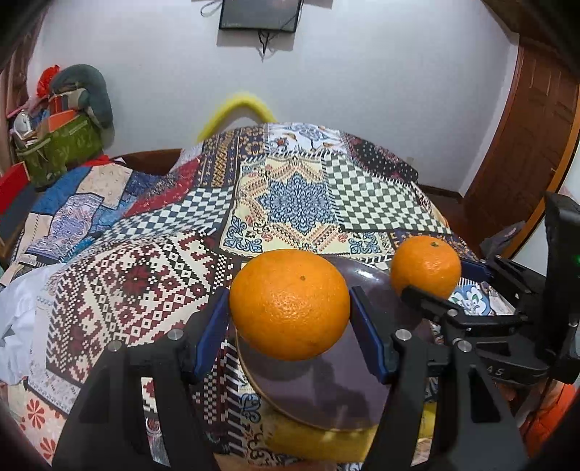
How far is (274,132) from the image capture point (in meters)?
0.468

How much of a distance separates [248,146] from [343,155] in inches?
8.45

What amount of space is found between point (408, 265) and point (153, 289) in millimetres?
225

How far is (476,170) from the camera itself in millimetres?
1511

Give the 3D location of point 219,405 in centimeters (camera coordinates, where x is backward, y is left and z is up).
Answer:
(-12.4, 5.4, -13.0)

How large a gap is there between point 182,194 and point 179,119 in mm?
1041

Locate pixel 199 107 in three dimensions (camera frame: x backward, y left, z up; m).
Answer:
(-1.052, 0.525, 0.726)

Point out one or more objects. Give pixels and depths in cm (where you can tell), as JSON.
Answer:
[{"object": "dark brown plate", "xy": [326, 384], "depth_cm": 15.3}, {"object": "wooden door", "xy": [522, 138]}, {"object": "patchwork quilt", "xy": [297, 196], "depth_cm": 37.3}, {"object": "yellow banana", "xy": [319, 440]}]

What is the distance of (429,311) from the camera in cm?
12.4

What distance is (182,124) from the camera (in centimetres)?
110.3

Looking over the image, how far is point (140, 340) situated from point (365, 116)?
150.8 centimetres

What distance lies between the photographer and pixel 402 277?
157 millimetres

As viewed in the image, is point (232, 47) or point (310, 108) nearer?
point (232, 47)

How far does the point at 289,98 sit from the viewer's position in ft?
3.647

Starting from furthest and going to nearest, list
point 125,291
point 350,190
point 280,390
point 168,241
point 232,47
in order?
point 232,47
point 350,190
point 168,241
point 125,291
point 280,390

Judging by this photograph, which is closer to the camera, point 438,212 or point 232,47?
point 438,212

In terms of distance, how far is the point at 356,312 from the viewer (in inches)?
3.83

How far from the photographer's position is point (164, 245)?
0.716ft
